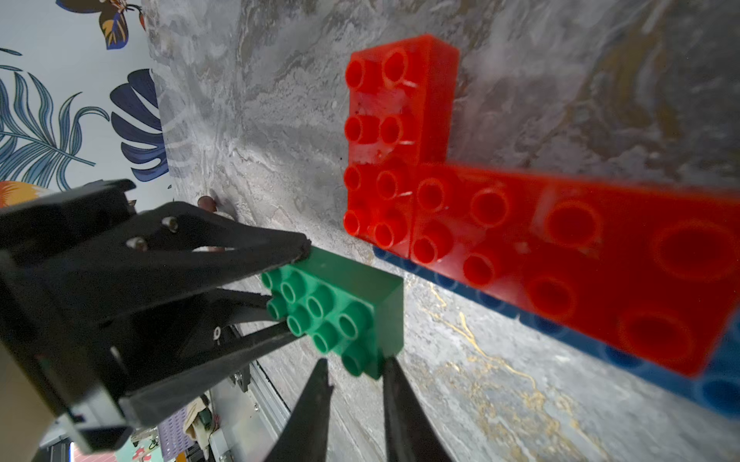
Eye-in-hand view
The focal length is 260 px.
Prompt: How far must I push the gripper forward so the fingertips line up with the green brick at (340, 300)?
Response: 0.015 metres

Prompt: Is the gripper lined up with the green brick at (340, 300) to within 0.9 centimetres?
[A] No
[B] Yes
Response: [A]

